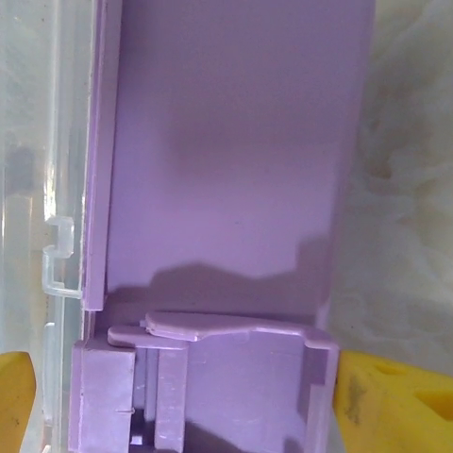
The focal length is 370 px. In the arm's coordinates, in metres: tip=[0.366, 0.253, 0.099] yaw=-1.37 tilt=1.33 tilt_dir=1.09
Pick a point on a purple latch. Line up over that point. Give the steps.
Purple latch: pixel (218, 377)
Going straight down, the gripper lands at: (438, 355)
Gap right in the picture ≈ 0.012 m, ignoring height (the point only appears left of the landing spot because of the viewpoint)
Gap up in the picture ≈ 0.000 m
Picture right, in the arm's axes = (cos(yaw), sin(yaw)) = (cos(-1.37), sin(-1.37)) = (0.199, -0.980)
Picture up, in the arm's axes = (-sin(yaw), cos(yaw)) = (0.980, 0.199)
Move = gap right × picture right + gap up × picture up = 0.012 × (0.199, -0.980) + 0.000 × (0.980, 0.199) = (0.002, -0.012) m
Target = tip + move = (0.366, 0.253) + (0.002, -0.012) = (0.368, 0.241) m
Length of the move = √(0.002² + (-0.012)²) = 0.012 m
Lined up before moving (within 0.02 m)? 0.012 < 0.02, so yes
